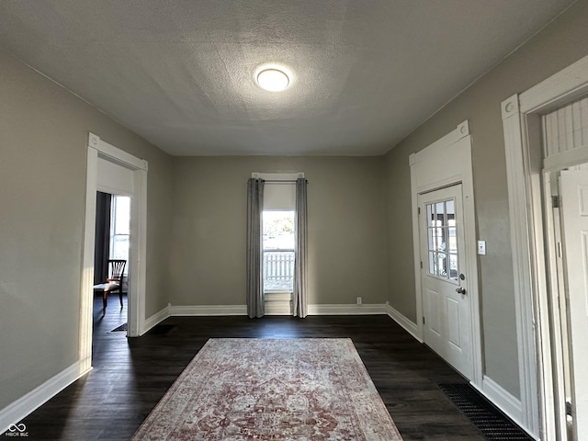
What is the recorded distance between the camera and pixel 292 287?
14.9 feet

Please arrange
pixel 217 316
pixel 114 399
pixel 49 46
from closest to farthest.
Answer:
pixel 49 46, pixel 114 399, pixel 217 316

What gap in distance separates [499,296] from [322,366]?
5.78ft

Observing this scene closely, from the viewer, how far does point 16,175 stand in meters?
1.97

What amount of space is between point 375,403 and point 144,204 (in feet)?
12.1

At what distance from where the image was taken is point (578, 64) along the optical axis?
1.47 m

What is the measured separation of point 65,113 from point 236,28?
1.92 metres

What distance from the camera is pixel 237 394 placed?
222 centimetres

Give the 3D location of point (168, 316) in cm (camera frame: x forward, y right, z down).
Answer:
(435, -213, 163)

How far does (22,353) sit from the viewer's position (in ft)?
6.53

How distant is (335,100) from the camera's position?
2.63 meters

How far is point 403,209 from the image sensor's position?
12.5ft

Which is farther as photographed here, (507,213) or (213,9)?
(507,213)

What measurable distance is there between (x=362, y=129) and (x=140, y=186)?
3.18m

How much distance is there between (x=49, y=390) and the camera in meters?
2.19

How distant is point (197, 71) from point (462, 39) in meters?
2.01

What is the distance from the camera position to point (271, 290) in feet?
14.9

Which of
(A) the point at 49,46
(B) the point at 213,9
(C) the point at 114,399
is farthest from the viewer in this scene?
(C) the point at 114,399

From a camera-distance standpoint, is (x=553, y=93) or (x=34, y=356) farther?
(x=34, y=356)

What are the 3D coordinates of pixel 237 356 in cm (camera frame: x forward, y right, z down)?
(295, -65, 156)

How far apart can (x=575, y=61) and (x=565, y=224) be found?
99 centimetres

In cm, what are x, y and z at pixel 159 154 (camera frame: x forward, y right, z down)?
(413, -217, -106)

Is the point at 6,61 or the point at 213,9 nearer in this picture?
the point at 213,9
